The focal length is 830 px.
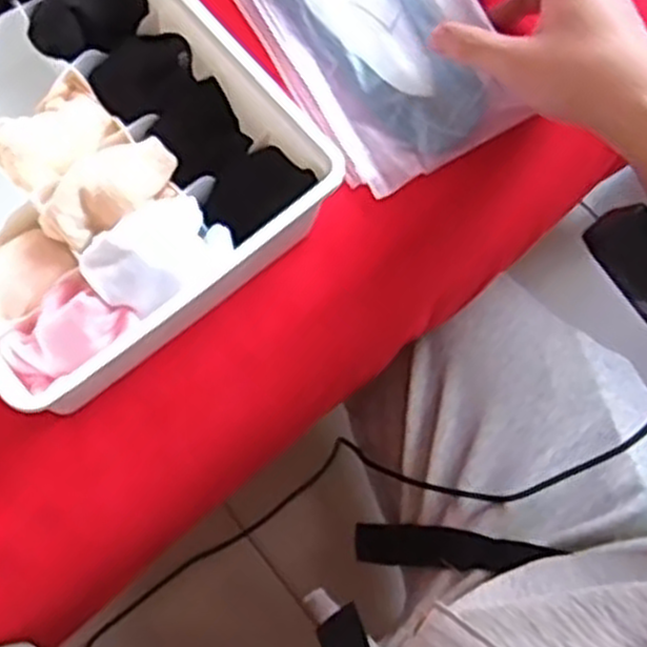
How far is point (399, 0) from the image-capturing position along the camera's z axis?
0.539 meters

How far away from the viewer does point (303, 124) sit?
0.452 metres

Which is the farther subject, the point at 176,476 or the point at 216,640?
the point at 216,640

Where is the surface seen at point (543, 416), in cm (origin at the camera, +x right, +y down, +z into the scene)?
(16.4, 7.0, 64.0)

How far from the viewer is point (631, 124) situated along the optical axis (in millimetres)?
454

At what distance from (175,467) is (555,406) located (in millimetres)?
302

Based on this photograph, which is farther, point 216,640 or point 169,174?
point 216,640

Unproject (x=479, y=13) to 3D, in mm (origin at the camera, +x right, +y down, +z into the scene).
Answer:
(97, -196, 536)

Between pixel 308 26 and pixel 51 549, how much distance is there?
0.360 metres

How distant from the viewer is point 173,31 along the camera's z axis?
0.505 metres

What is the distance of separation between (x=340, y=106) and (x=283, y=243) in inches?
4.75

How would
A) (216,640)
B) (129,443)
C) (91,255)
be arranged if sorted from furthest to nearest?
(216,640)
(129,443)
(91,255)

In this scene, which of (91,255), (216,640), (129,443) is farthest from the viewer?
(216,640)

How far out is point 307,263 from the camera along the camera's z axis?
19.78 inches

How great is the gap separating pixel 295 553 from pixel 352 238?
2.297ft

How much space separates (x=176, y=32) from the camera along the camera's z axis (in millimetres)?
501

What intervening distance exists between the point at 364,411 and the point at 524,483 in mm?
171

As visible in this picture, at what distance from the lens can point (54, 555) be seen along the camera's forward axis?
18.85 inches

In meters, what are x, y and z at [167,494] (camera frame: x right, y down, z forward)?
(-0.096, 0.106, 0.506)

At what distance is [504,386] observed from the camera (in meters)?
0.659

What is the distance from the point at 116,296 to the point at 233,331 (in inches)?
3.00

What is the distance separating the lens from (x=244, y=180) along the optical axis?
477 millimetres

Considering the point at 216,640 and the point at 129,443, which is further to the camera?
the point at 216,640
